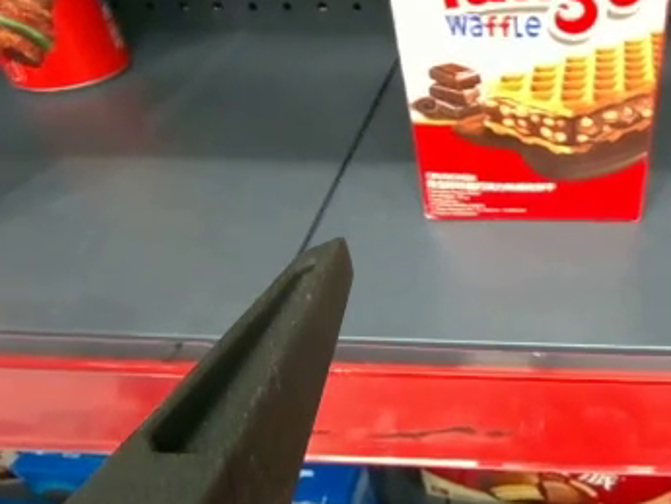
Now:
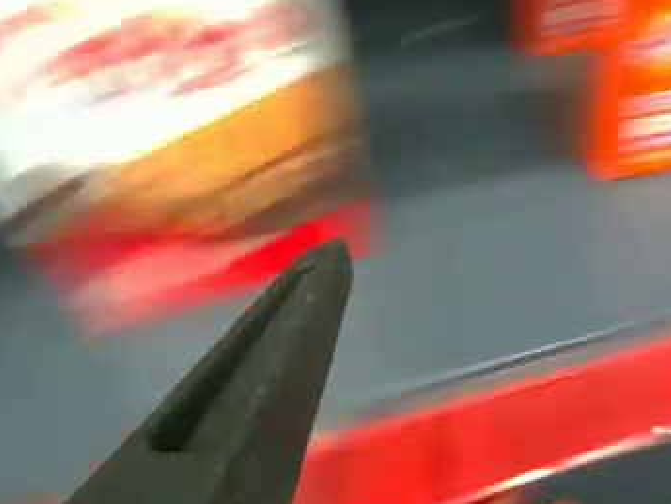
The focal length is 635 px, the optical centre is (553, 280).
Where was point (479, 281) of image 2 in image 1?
out of view
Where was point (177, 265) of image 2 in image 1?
[486, 188]
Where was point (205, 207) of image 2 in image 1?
[525, 140]
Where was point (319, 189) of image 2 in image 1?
[628, 146]
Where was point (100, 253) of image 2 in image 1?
[431, 163]
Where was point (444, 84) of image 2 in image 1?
out of view
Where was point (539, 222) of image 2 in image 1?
out of view
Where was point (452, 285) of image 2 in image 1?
out of view
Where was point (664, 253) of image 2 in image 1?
out of view
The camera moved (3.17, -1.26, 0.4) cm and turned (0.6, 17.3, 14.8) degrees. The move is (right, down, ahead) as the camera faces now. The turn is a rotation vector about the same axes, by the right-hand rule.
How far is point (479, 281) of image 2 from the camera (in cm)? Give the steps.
Same point in image 1: out of view, so can't triangulate
Depth ≈ 27.1 cm
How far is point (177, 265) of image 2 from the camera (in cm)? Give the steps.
Same point in image 1: (486, 188)
Lens distortion: small
With the camera's turn undone = (486, 188) rotated by (-0.6, -17.3, -14.8) degrees = (258, 235)
Parallax in x = 258 − 177 = 81 px
Pixels from centre = 258 − 553 = -295 px
Depth = (focal length × move right − pixels from centre × move ahead) / parallax = (635 × 3.17 − (-295) × 0.4) / 81 = (2012.95 − (-118)) / 81 = 2130.95 / 81 = 26.3 cm
